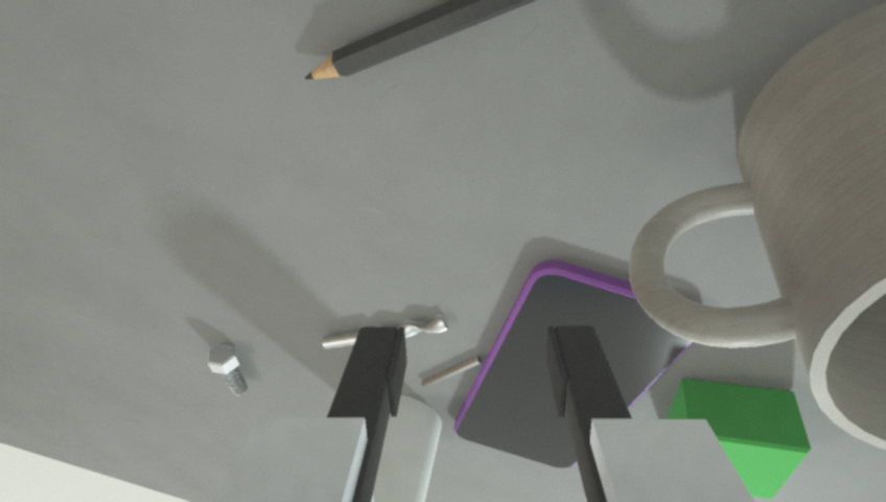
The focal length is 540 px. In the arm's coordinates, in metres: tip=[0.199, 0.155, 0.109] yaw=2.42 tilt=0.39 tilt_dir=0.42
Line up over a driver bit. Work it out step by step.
Driver bit: pixel (451, 371)
Spot straight below the gripper: (506, 188)
Error right in the image: about -0.025 m
Error up in the image: about -0.121 m
Image right, in the arm's axes = (cos(yaw), sin(yaw)) = (cos(2.42), sin(2.42)) = (-0.751, 0.661)
Image up, in the arm's axes = (-sin(yaw), cos(yaw)) = (-0.661, -0.751)
Move = error right * image right + error up * image up = -0.025 * (-0.751, 0.661) + (-0.121) * (-0.661, -0.751) = (0.099, 0.074) m
Target = tip + move = (0.199, 0.155) + (0.099, 0.074) = (0.298, 0.229) m
Distance to move = sqrt(0.099^2 + 0.074^2) = 0.124 m
Already lined up (within 0.02 m)? 0.124 >= 0.02, so no
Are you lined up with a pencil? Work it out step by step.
Pencil: pixel (412, 35)
Spot straight below the gripper: (506, 188)
Error right in the image: about -0.029 m
Error up in the image: about 0.061 m
Image right, in the arm's axes = (cos(yaw), sin(yaw)) = (cos(2.42), sin(2.42)) = (-0.751, 0.661)
Image up, in the arm's axes = (-sin(yaw), cos(yaw)) = (-0.661, -0.751)
Move = error right * image right + error up * image up = -0.029 * (-0.751, 0.661) + 0.061 * (-0.661, -0.751) = (-0.019, -0.065) m
Target = tip + move = (0.199, 0.155) + (-0.019, -0.065) = (0.180, 0.090) m
Distance to move = sqrt((-0.019)^2 + (-0.065)^2) = 0.068 m
Lined up (within 0.02 m)? 0.068 >= 0.02, so no
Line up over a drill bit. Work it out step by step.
Drill bit: pixel (411, 331)
Spot straight below the gripper: (506, 188)
Error right in the image: about -0.045 m
Error up in the image: about -0.089 m
Image right, in the arm's axes = (cos(yaw), sin(yaw)) = (cos(2.42), sin(2.42)) = (-0.751, 0.661)
Image up, in the arm's axes = (-sin(yaw), cos(yaw)) = (-0.661, -0.751)
Move = error right * image right + error up * image up = -0.045 * (-0.751, 0.661) + (-0.089) * (-0.661, -0.751) = (0.093, 0.037) m
Target = tip + move = (0.199, 0.155) + (0.093, 0.037) = (0.292, 0.192) m
Distance to move = sqrt(0.093^2 + 0.037^2) = 0.100 m
Already lined up (within 0.02 m)? 0.100 >= 0.02, so no
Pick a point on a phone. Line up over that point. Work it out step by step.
Phone: pixel (519, 371)
Spot straight below the gripper: (506, 188)
Error right in the image: about 0.011 m
Error up in the image: about -0.106 m
Image right, in the arm's axes = (cos(yaw), sin(yaw)) = (cos(2.42), sin(2.42)) = (-0.751, 0.661)
Image up, in the arm's axes = (-sin(yaw), cos(yaw)) = (-0.661, -0.751)
Move = error right * image right + error up * image up = 0.011 * (-0.751, 0.661) + (-0.106) * (-0.661, -0.751) = (0.062, 0.087) m
Target = tip + move = (0.199, 0.155) + (0.062, 0.087) = (0.261, 0.242) m
Distance to move = sqrt(0.062^2 + 0.087^2) = 0.107 m
Already lined up (within 0.02 m)? 0.107 >= 0.02, so no
